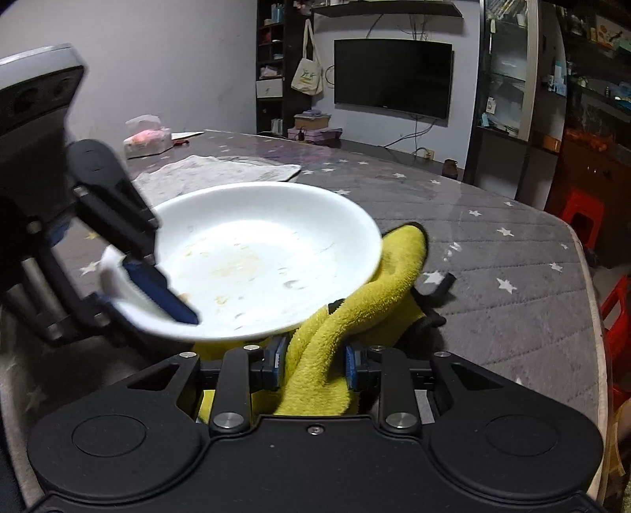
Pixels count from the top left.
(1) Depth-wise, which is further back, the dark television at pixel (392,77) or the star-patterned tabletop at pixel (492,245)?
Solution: the dark television
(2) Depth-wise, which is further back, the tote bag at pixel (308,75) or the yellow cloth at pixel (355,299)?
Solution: the tote bag
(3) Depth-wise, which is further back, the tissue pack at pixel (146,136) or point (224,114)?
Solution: point (224,114)
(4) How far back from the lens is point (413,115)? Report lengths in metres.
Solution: 2.064 metres
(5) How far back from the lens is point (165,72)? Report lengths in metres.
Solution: 1.683 metres
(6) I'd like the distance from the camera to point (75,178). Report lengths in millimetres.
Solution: 128 millimetres
